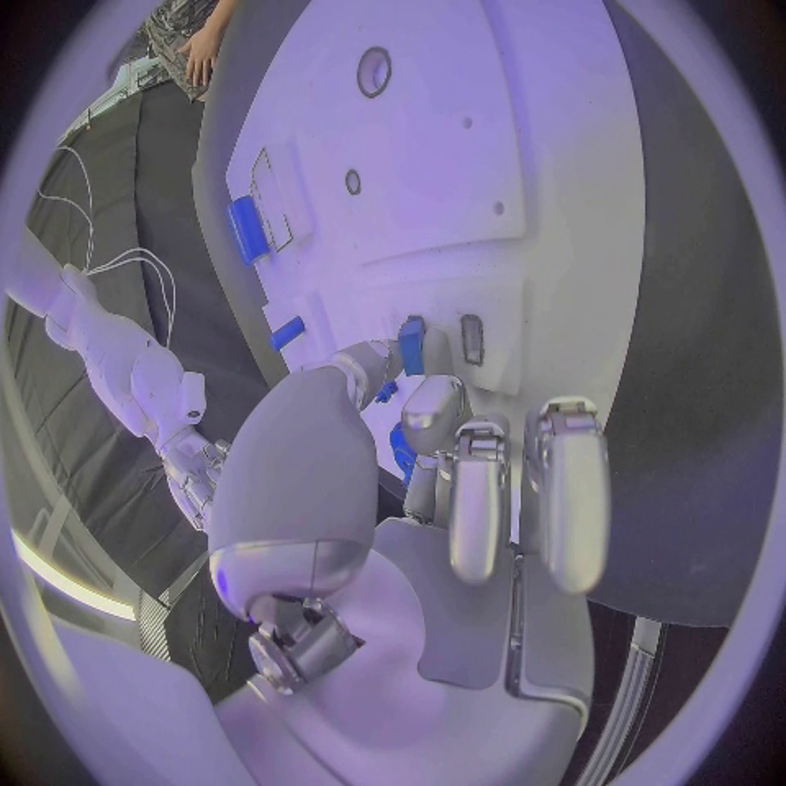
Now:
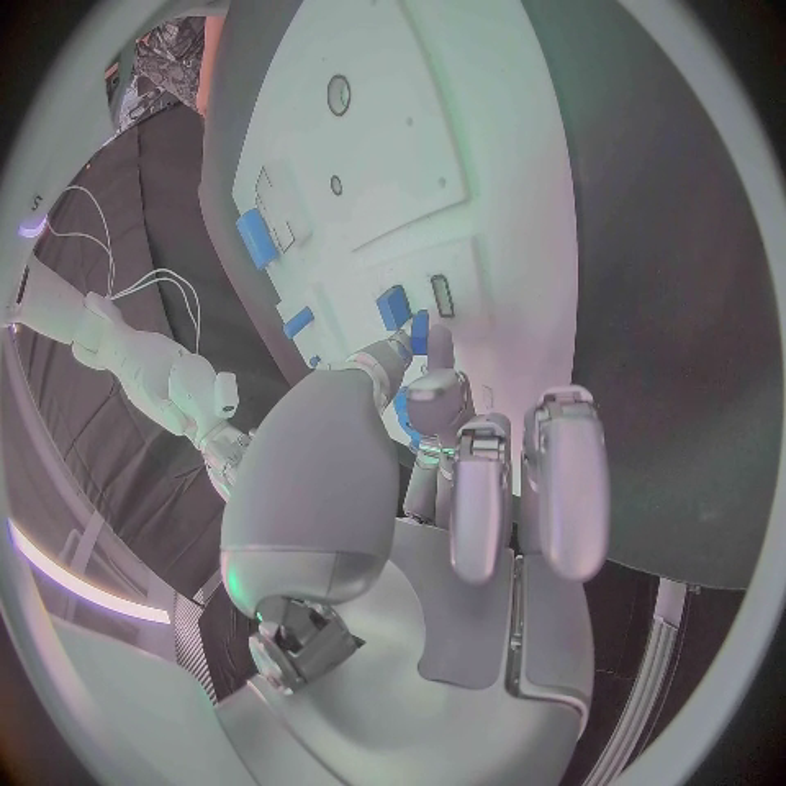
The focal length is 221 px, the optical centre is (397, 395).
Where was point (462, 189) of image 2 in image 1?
[524, 223]
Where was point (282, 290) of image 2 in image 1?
[270, 292]
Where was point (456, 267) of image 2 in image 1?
[494, 311]
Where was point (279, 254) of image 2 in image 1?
[271, 252]
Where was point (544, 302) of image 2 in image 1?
[586, 368]
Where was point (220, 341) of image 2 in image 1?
[200, 332]
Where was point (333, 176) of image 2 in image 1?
[350, 170]
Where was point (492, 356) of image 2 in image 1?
[515, 411]
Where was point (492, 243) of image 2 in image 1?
[541, 293]
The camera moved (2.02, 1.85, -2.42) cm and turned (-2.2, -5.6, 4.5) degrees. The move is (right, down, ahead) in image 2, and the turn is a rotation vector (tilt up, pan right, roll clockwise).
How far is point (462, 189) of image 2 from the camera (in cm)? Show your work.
Same point in image 1: (524, 223)
Lens distortion: too large to triangulate
Depth ≈ 8.6 cm
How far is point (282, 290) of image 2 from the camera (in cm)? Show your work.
Same point in image 1: (270, 292)
Lens distortion: too large to triangulate
Depth ≈ 29.8 cm
